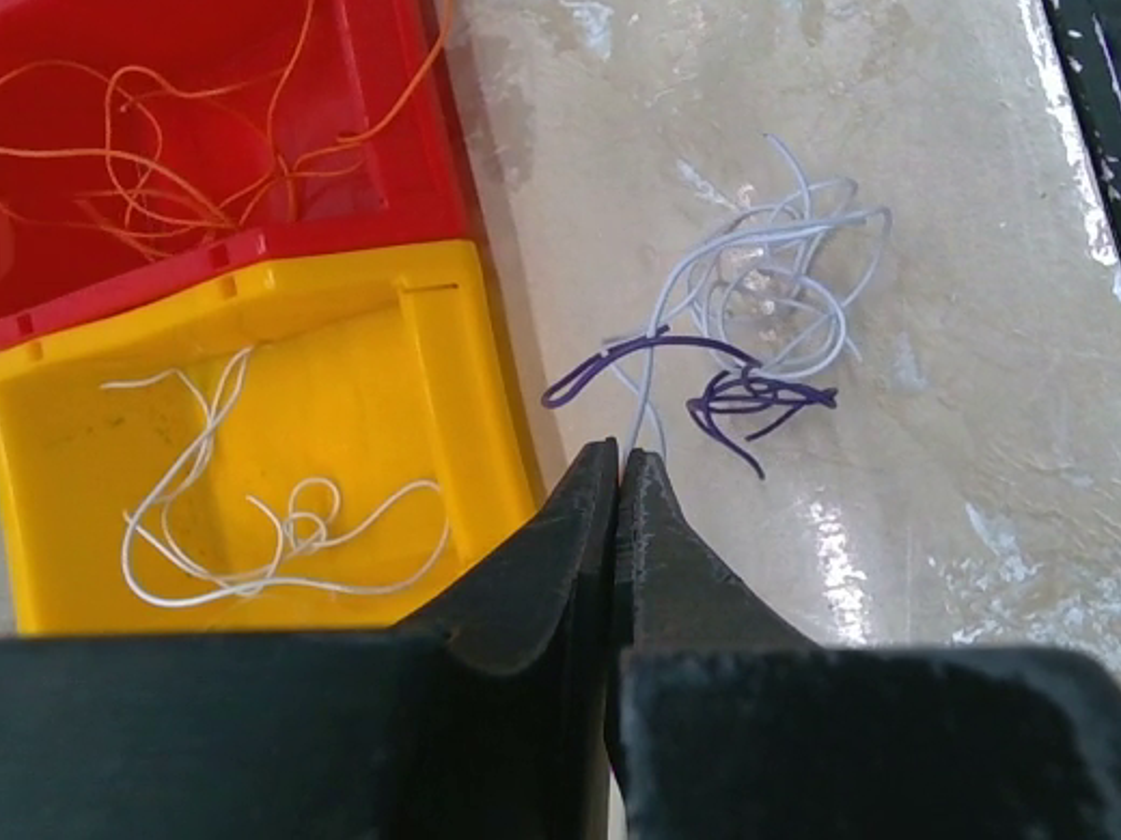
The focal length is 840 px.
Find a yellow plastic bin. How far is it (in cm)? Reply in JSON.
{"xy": [376, 393], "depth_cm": 33.1}
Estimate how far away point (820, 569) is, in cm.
28.1
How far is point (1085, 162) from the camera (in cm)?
25.2
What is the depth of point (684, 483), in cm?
29.5
